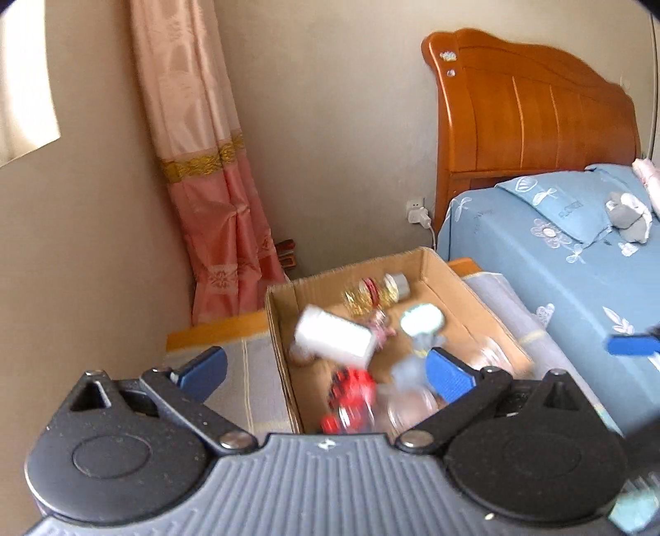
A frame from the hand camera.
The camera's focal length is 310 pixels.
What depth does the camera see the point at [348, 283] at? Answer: 0.445 m
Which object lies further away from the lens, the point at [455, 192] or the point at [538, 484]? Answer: The point at [455, 192]
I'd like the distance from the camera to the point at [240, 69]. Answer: 0.803 m
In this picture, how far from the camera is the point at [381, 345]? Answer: 0.382 m
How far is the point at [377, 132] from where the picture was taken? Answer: 1.033 m
